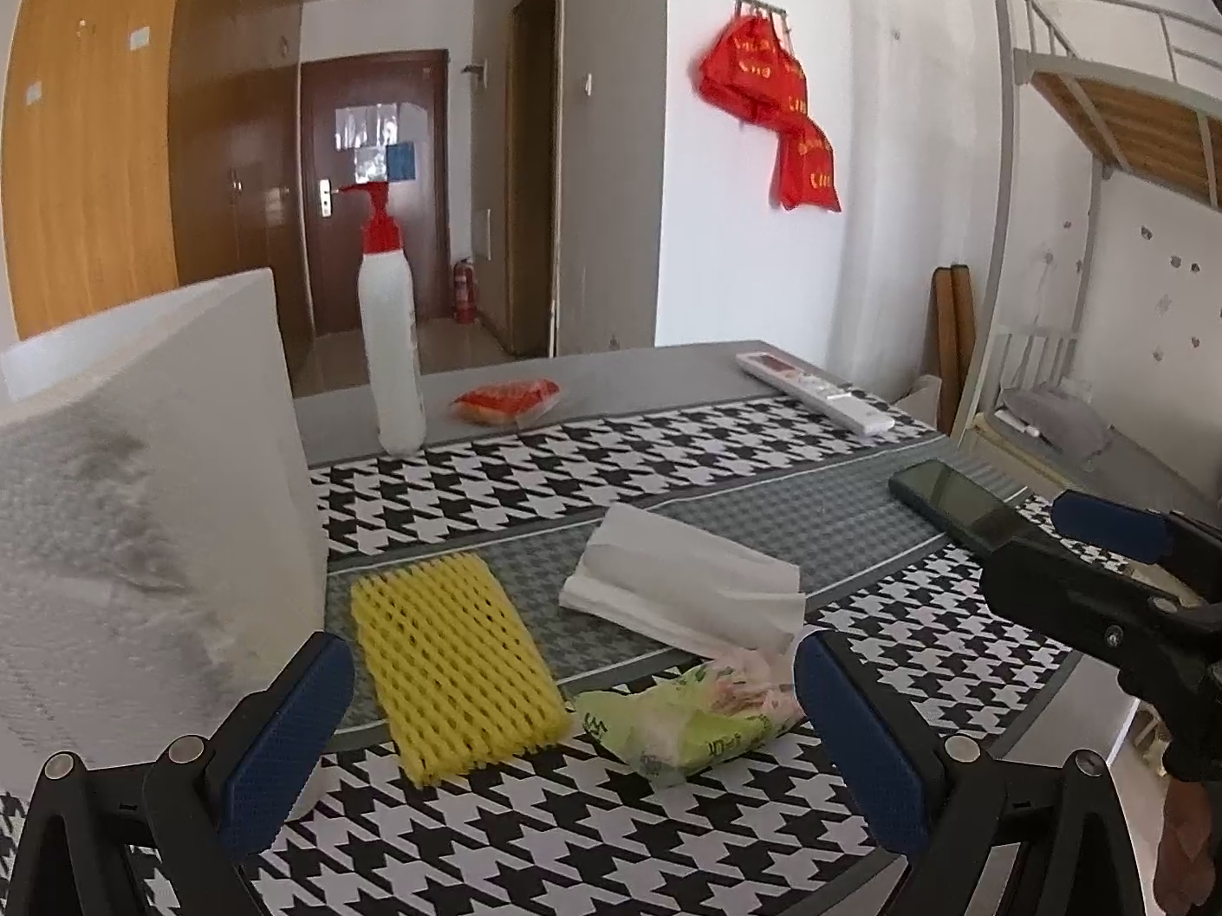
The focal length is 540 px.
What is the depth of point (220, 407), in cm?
13.6
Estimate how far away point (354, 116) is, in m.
2.769
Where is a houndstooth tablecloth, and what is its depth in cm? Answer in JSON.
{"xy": [587, 838], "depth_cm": 15.2}
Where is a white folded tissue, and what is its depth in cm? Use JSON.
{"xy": [681, 581], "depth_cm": 24.7}
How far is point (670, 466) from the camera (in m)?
0.371
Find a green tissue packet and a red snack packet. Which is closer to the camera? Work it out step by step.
Green tissue packet: pixel (686, 717), depth ~ 16.1 cm
Red snack packet: pixel (508, 402), depth ~ 41.6 cm
Comparison: 16.1 < 41.6
Closer: green tissue packet
